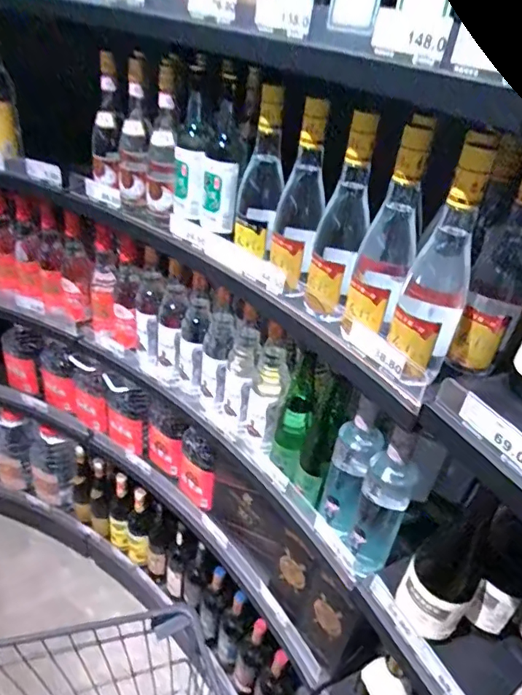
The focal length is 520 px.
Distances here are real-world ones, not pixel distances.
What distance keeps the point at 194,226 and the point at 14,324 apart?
743 millimetres

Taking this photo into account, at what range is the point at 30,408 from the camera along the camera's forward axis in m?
1.53

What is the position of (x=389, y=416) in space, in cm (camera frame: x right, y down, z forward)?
(17.5, 9.4, 70.2)

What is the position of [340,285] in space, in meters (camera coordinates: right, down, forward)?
(0.106, -0.082, 0.690)

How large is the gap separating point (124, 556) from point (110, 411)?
1.639 ft

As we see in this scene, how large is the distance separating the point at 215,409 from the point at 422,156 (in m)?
0.64

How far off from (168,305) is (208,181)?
12.51 inches

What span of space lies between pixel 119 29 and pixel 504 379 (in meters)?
0.80

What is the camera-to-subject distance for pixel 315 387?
853 mm

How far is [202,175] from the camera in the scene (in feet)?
2.67

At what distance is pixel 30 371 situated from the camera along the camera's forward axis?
146.6 centimetres

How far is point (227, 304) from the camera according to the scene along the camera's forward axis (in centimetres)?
93.8

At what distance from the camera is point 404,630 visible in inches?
27.61

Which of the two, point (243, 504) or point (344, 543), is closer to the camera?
point (344, 543)

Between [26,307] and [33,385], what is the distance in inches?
12.62

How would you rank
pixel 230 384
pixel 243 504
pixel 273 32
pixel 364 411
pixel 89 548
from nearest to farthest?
1. pixel 273 32
2. pixel 364 411
3. pixel 230 384
4. pixel 243 504
5. pixel 89 548

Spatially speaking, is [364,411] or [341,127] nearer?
[341,127]

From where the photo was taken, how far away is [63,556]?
1607 mm

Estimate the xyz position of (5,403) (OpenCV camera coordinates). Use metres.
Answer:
(-0.769, 0.168, 1.552)

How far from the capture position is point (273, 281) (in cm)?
77.4

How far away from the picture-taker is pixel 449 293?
569mm

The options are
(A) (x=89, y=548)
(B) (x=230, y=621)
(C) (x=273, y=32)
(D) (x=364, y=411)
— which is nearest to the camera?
(C) (x=273, y=32)

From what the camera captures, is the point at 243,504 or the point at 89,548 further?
the point at 89,548
